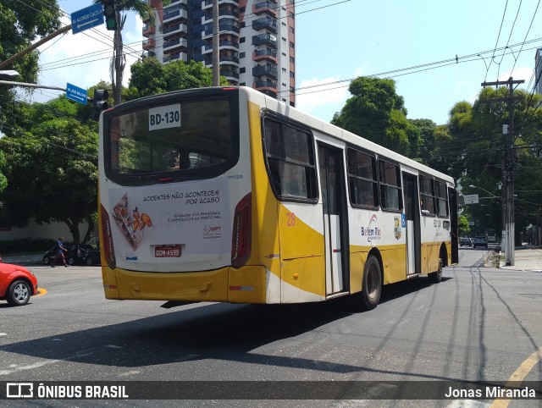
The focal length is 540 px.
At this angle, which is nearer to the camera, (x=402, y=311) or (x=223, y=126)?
(x=223, y=126)

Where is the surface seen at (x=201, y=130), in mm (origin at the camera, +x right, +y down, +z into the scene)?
(-928, -973, 7117)

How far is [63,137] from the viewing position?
110ft

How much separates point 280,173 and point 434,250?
8.76 m

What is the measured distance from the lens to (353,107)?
53344 millimetres

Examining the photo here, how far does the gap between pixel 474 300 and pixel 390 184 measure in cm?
329

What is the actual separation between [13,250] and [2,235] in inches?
55.4

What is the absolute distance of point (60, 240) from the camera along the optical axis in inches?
1110

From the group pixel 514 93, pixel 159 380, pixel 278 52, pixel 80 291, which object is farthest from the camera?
pixel 278 52

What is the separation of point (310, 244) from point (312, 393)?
2.99 m

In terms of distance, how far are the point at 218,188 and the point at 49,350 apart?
2966mm

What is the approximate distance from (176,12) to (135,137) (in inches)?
2984

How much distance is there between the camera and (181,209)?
23.2 ft

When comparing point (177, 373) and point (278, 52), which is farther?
point (278, 52)

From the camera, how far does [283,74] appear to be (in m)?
79.4

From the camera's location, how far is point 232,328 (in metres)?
8.47

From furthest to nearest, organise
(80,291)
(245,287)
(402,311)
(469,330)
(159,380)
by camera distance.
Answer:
1. (80,291)
2. (402,311)
3. (469,330)
4. (245,287)
5. (159,380)

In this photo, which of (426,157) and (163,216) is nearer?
(163,216)

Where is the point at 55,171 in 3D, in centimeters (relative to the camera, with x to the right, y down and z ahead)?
(-1314, -199, 3269)

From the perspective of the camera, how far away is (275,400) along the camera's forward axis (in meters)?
4.86

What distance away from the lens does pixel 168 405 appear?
4.71 m

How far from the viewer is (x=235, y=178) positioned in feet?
22.2

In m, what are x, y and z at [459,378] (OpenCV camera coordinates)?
(2.00, 1.85, 5.68)
